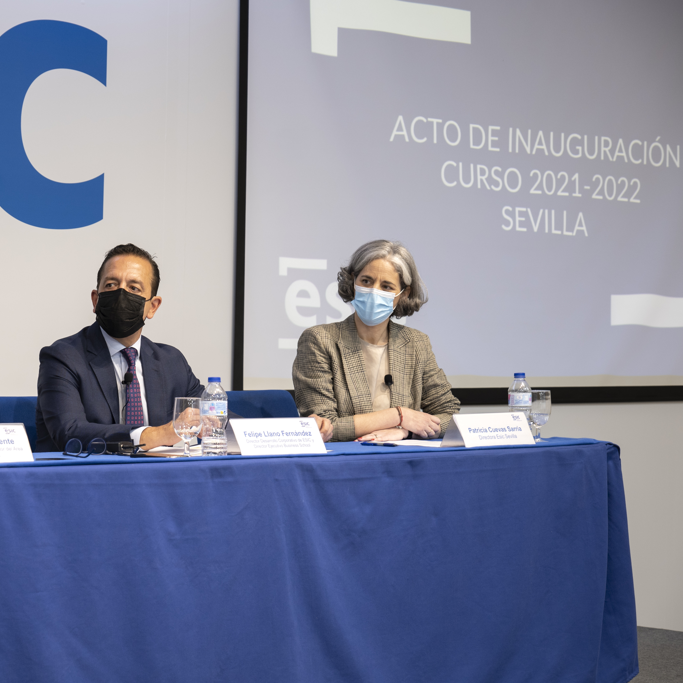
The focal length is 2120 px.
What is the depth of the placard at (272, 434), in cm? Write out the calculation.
Opposite edges: (235, 436), (320, 434)
True size ≈ 21.6 cm
Size in the image = √((320 − 235)² + (436 − 434)²) = 85 px
Distance from the camera = focal length × true size / size in the image = 2120 × 21.6 / 85 = 538.7 cm
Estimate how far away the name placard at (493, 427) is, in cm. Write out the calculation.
Opposite edges: (441, 444), (535, 440)
True size ≈ 26.0 cm
Size in the image = √((535 − 441)² + (444 − 440)²) = 94 px
Distance from the camera = focal length × true size / size in the image = 2120 × 26.0 / 94 = 586.4 cm
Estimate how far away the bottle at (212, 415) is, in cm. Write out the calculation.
Opposite edges: (214, 376), (214, 455)
True size ≈ 18.6 cm
Size in the image = 455 − 376 = 79 px
Distance from the camera = focal length × true size / size in the image = 2120 × 18.6 / 79 = 499.1 cm
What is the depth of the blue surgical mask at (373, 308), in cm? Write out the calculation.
Opposite edges: (351, 303), (393, 303)
True size ≈ 12.3 cm
Size in the image = 393 − 351 = 42 px
Distance from the camera = focal length × true size / size in the image = 2120 × 12.3 / 42 = 620.9 cm
